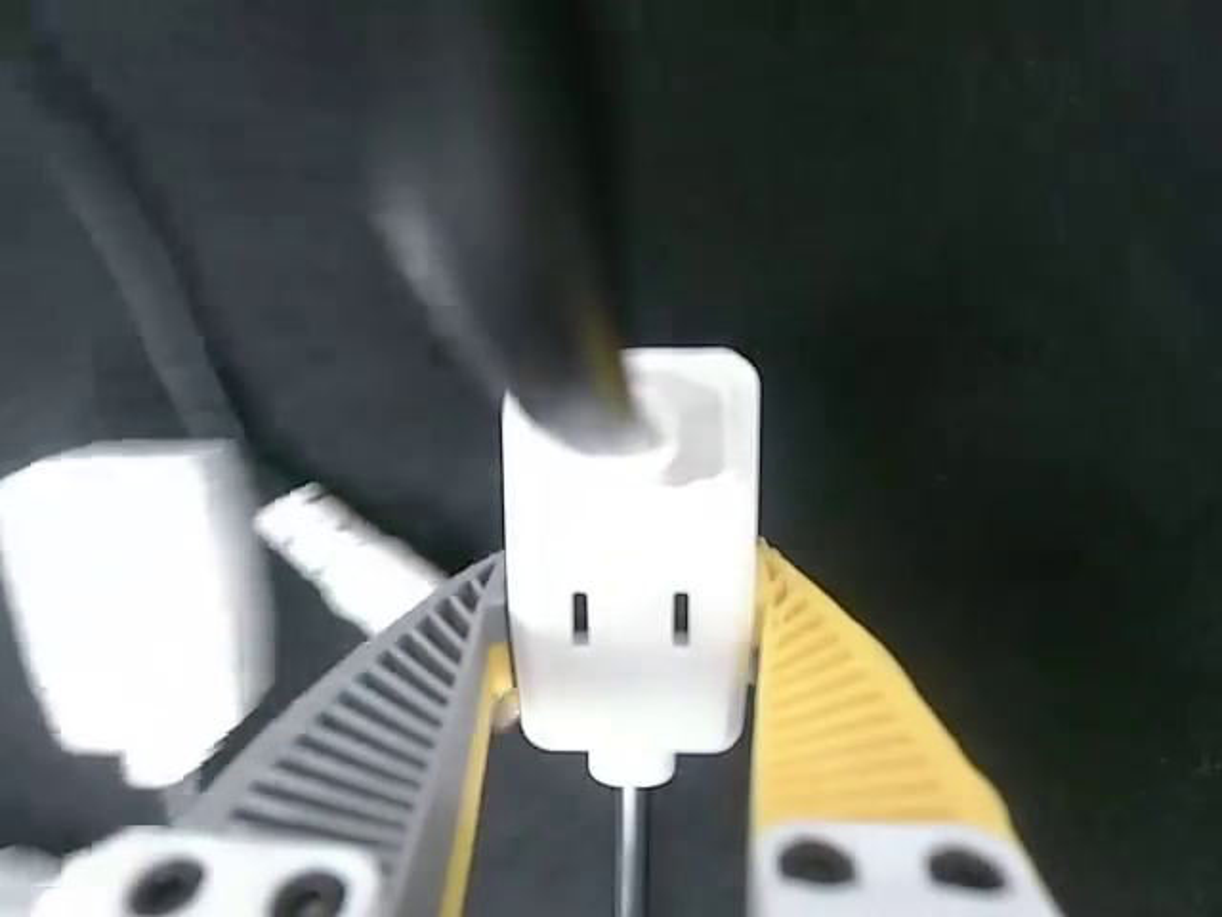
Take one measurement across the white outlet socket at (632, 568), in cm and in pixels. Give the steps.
Real size: about 3.1 cm
Edges: (506, 568), (753, 568)
Size in the image = 753 - 506 = 247 px
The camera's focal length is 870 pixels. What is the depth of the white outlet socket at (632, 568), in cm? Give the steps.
Distance = focal length * real size / size in the image = 870 * 3.1 / 247 = 10.9 cm
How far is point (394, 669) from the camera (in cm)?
10.2
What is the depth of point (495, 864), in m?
0.170
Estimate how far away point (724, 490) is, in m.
0.107
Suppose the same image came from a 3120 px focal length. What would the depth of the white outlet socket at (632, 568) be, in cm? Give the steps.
Distance = focal length * real size / size in the image = 3120 * 3.1 / 247 = 39.2 cm
